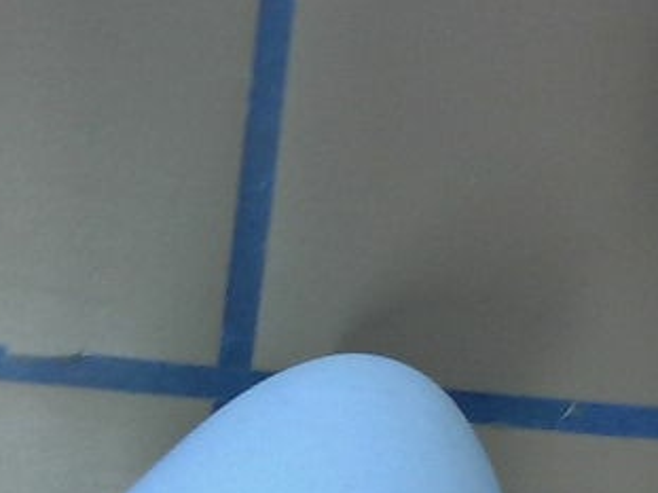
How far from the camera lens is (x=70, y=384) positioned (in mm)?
297

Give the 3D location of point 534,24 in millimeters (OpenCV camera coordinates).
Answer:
(59, -64, 286)

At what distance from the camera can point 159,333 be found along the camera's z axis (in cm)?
29.6

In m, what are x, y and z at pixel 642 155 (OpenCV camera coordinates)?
(0.092, -0.027, 0.288)

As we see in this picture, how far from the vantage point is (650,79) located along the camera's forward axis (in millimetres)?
286

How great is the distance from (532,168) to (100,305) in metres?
0.13

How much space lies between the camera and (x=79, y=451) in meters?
0.30

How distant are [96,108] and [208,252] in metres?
0.05

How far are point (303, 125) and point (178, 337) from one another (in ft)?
0.23

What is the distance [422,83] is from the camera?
0.29 meters

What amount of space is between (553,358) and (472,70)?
0.290 ft

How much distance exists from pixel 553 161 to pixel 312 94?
0.237ft

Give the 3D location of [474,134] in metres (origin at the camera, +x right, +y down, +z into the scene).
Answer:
(0.042, -0.033, 0.289)

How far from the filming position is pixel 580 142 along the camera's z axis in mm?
288

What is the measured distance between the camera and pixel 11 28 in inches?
11.39

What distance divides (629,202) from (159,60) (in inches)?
5.53

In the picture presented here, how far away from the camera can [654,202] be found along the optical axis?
0.947 ft

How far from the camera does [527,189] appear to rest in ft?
0.95
